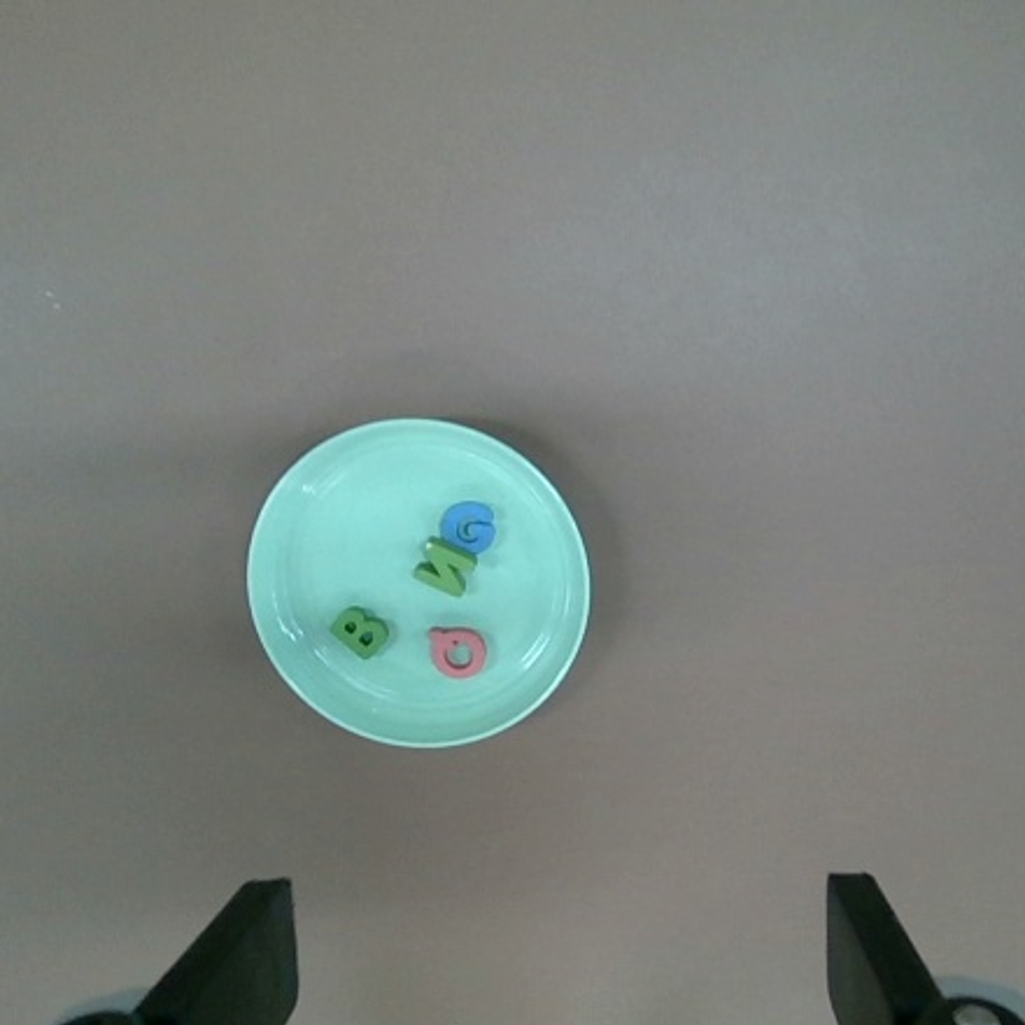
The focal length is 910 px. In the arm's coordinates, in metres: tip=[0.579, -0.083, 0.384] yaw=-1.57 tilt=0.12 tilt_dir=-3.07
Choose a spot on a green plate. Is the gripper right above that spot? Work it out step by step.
Green plate: pixel (348, 522)
Going straight down, the gripper lands at: (590, 513)
Offset right in the picture ~ -0.144 m
Offset up in the picture ~ -0.003 m
Picture right, in the arm's axes = (cos(yaw), sin(yaw)) = (cos(-1.57), sin(-1.57)) = (0.001, -1.000)
Picture up, in the arm's axes = (-sin(yaw), cos(yaw)) = (1.000, 0.001)
Move = offset right * picture right + offset up * picture up = -0.144 * (0.001, -1.000) + (-0.003) * (1.000, 0.001) = (-0.003, 0.144) m
New position = tip + move = (0.579, -0.083) + (-0.003, 0.144) = (0.576, 0.061) m
Length of the move = sqrt((-0.003)**2 + 0.144**2) = 0.144 m
Lined up (within 0.02 m)? 0.144 >= 0.02, so no
